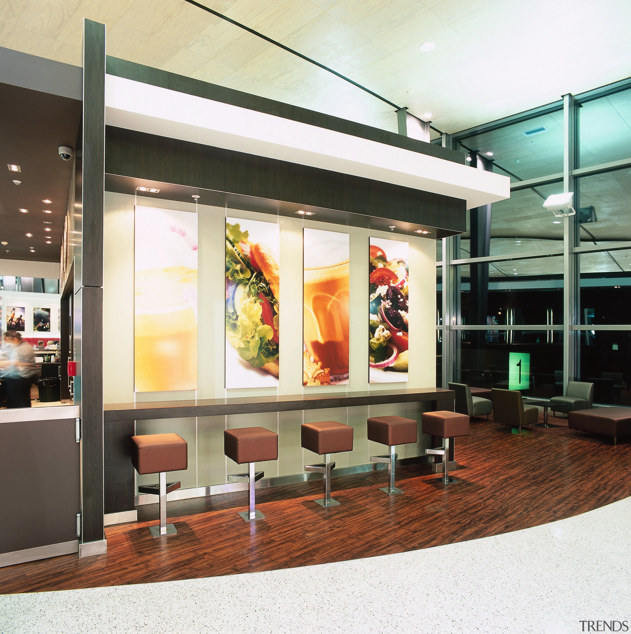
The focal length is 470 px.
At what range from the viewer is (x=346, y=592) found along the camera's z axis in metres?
1.51

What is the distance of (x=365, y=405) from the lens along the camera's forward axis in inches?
215

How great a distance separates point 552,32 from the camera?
6.23 m

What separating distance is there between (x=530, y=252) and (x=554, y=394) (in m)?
2.76

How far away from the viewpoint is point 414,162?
510 centimetres

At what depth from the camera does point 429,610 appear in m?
1.40

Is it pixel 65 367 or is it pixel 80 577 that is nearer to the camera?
pixel 80 577

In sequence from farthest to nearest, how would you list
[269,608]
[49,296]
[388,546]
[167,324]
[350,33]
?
1. [49,296]
2. [350,33]
3. [167,324]
4. [388,546]
5. [269,608]

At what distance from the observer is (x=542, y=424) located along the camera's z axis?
8.59 m

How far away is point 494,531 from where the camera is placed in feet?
12.1

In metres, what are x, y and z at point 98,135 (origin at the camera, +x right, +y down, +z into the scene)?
(-1.50, -1.26, 3.24)

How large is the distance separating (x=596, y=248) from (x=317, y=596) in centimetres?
840

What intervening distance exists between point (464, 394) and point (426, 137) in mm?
5094

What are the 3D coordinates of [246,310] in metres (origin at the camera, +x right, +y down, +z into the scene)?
(-0.71, -0.06, 4.80)

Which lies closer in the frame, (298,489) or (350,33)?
(298,489)

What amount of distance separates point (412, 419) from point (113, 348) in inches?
141

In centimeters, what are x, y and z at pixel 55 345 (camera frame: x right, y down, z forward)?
(-592, 65, 1062)

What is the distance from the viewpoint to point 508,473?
5.46 meters

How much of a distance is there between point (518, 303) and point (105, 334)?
25.6 feet

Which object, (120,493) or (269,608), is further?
(120,493)

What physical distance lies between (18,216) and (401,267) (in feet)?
17.7

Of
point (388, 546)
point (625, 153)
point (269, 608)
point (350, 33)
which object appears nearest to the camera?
point (269, 608)

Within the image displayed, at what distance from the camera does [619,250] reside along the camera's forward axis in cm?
781
